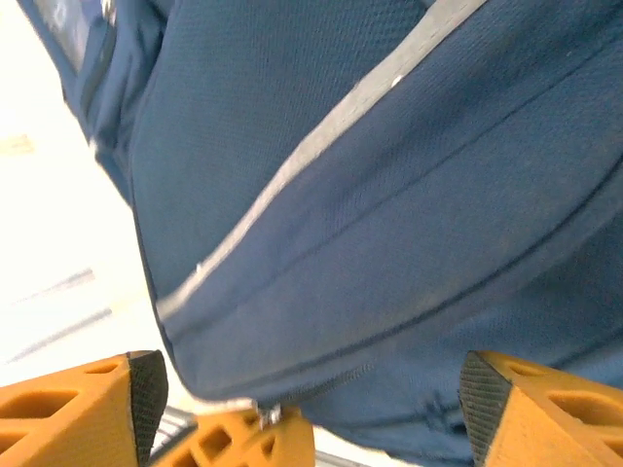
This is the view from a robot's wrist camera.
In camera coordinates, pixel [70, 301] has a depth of 0.59 metres.
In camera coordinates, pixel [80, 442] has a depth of 0.06 metres.
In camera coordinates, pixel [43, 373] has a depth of 0.56 metres.
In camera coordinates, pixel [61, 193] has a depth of 0.55 metres.
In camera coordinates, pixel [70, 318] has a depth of 0.59 metres.
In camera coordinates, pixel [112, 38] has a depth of 0.21 metres.
